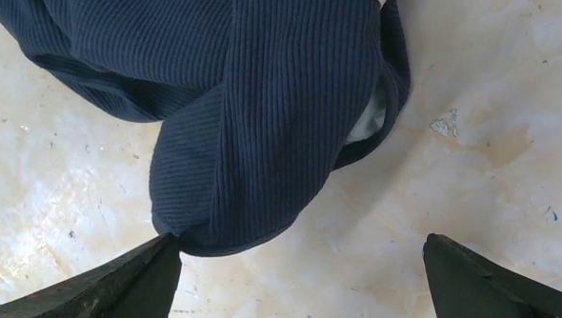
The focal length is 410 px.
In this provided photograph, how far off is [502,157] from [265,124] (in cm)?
9.9

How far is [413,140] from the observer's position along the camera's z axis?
170mm

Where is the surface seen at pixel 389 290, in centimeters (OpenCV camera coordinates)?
(5.0, 6.1, 18.5)

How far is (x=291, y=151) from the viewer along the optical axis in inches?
5.46

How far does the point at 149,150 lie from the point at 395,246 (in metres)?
0.128

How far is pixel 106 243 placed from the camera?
0.754 feet

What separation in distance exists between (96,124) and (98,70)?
53 mm

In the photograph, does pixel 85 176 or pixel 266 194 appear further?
pixel 85 176

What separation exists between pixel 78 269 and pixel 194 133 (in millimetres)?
138

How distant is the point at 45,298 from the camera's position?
3.56 inches

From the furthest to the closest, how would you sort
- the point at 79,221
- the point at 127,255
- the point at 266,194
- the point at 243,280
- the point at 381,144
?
1. the point at 79,221
2. the point at 243,280
3. the point at 381,144
4. the point at 266,194
5. the point at 127,255

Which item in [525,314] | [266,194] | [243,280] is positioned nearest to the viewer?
[525,314]

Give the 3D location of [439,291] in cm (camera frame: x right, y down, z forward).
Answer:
(5.1, 4.3, 12.7)

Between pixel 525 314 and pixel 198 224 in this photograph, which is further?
pixel 198 224

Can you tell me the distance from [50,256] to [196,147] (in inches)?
5.79

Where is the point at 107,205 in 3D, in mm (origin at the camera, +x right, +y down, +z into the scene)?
(-92, 25, 225)

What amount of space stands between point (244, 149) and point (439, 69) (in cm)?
8.6

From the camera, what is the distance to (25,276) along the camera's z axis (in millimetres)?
253

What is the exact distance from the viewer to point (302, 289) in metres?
0.198

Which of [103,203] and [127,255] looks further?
[103,203]

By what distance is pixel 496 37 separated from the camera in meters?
0.154

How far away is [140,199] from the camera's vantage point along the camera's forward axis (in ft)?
0.715

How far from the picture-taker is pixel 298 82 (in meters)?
0.130
